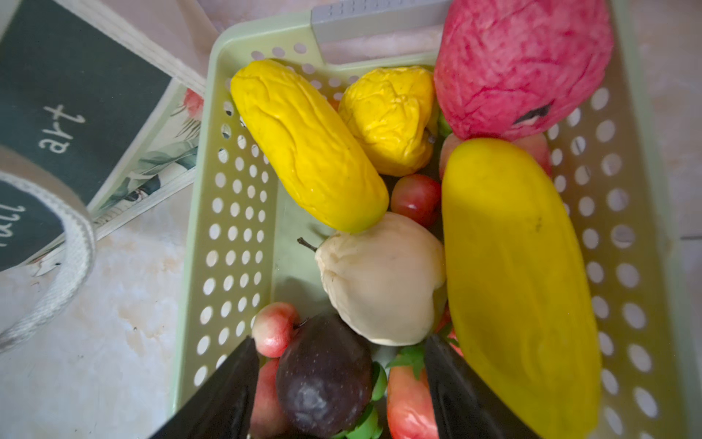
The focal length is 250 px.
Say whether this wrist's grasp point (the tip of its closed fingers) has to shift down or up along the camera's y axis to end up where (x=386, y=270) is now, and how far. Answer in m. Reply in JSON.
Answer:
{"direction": "up", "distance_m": 0.021}

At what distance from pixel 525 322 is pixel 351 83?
6.44 inches

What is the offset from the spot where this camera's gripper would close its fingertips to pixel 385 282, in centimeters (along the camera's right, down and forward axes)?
(2.3, -1.6, 2.9)

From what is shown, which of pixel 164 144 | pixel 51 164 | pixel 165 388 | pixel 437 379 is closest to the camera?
pixel 437 379

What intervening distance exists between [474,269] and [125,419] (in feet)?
1.028

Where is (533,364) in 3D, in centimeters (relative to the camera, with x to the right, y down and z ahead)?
(7.0, 5.3, 8.9)

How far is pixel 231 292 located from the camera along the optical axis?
160mm

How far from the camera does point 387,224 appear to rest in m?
0.139

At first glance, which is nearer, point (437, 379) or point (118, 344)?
point (437, 379)

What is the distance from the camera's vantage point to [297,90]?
0.136 meters

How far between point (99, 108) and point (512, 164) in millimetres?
220

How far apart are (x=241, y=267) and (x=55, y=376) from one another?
25.3 cm

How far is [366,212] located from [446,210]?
1.52 inches

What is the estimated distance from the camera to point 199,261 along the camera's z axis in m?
0.137

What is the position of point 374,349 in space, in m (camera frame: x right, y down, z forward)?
(0.021, 0.083, 0.154)

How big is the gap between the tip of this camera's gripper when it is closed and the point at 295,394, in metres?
0.062

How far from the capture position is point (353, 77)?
0.174 metres

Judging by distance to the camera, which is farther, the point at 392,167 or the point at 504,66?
the point at 392,167

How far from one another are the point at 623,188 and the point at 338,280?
0.134 metres

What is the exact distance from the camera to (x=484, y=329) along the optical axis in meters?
0.097

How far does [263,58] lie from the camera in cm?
16.3

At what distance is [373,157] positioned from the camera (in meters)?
0.149

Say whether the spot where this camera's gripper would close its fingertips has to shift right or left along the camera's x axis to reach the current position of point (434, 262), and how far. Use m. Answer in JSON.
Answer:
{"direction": "right", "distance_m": 0.049}

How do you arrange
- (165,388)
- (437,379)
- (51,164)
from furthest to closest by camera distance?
(165,388), (51,164), (437,379)

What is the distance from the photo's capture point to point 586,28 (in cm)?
8.7

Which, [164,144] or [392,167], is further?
[164,144]

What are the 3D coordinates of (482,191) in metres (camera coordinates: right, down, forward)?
(0.059, -0.007, 0.102)
